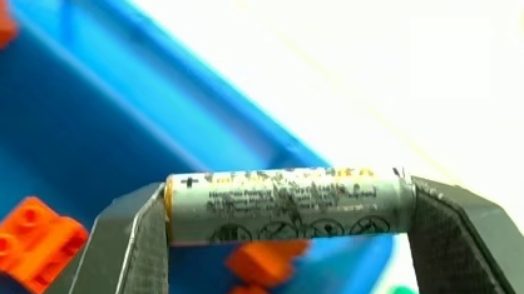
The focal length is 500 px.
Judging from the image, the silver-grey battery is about 1.9 in long.
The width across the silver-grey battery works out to 0.5 in.
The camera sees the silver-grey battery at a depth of 3.8 in.
